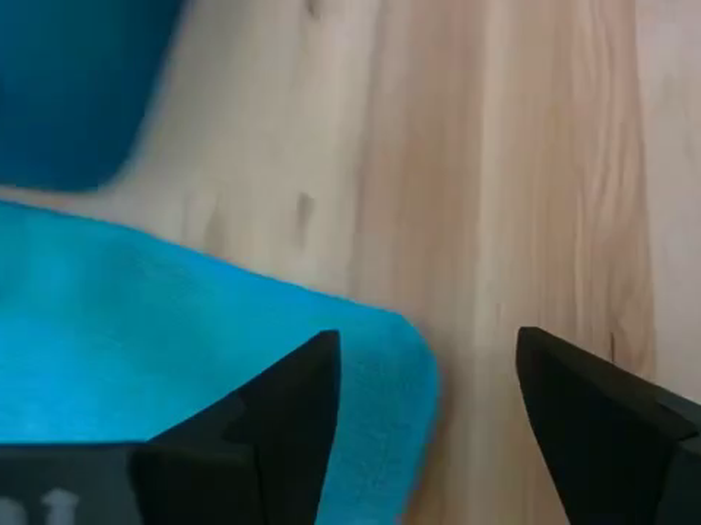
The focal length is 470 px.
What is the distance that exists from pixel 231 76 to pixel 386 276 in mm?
87

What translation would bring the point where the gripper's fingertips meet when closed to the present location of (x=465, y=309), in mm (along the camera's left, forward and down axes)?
(-12, 12, -8)

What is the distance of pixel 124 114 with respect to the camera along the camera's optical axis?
149 millimetres

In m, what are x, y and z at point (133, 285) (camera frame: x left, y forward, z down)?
(0.061, 0.138, 0.006)

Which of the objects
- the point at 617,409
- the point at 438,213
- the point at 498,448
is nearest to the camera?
the point at 617,409

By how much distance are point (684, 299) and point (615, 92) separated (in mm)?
61

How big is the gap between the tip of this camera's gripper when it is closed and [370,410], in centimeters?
2.2

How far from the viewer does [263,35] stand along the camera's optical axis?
0.528 feet

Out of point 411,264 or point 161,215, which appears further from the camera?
point 161,215

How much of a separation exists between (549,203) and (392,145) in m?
0.048

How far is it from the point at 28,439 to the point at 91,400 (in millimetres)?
20

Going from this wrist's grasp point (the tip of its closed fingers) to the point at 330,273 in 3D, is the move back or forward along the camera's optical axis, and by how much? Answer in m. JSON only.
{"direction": "forward", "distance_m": 0.023}

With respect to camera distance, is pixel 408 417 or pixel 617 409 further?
pixel 408 417

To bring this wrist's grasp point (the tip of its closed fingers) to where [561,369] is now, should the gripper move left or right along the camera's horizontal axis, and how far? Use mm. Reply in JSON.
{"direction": "right", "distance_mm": 20}

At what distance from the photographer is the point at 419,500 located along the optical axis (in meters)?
0.110

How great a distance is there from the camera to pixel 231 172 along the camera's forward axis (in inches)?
5.81

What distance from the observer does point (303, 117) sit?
0.148 metres

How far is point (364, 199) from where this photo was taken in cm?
13.5

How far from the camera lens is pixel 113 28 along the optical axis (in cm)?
13.8

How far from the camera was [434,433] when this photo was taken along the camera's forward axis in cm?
11.3

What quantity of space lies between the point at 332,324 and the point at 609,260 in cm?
7.3

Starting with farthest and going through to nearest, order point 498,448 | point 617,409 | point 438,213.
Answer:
point 438,213 → point 498,448 → point 617,409

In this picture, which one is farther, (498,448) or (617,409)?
(498,448)

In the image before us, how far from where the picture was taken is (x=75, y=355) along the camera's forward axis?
0.435 feet

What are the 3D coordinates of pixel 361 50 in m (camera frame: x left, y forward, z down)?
(-0.004, 0.151, -0.068)

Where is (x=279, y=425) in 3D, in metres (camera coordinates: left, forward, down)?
(0.009, 0.064, 0.022)
